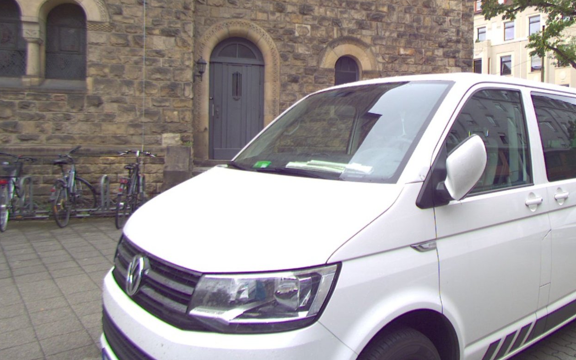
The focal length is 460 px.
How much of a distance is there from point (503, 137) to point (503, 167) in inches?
7.4

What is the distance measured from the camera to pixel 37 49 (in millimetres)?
8811

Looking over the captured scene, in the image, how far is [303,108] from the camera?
3552 millimetres

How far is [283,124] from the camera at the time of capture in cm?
348

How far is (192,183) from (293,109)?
1099 millimetres

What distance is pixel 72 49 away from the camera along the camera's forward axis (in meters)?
9.14

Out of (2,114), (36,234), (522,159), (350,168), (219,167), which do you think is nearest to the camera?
(350,168)

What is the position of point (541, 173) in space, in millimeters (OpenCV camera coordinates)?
(1586, -36, 2693)

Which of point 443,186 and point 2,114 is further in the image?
point 2,114

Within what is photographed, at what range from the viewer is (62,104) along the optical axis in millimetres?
8762

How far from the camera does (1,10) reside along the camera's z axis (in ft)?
29.1

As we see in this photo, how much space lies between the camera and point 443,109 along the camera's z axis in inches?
84.9

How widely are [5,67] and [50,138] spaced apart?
62.3 inches

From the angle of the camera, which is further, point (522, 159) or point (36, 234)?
point (36, 234)

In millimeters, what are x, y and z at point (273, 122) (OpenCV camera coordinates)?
(-99, -422, 3462)

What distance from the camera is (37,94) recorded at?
8702 mm

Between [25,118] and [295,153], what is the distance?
7.37 m

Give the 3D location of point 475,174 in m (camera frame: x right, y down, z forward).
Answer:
(1.28, -0.03, 2.99)

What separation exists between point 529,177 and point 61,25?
903 centimetres

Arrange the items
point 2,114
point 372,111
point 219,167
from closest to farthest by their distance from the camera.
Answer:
point 219,167 < point 372,111 < point 2,114

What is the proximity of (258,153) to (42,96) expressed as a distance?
6812 mm

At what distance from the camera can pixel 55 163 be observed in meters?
7.58

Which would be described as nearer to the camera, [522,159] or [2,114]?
[522,159]
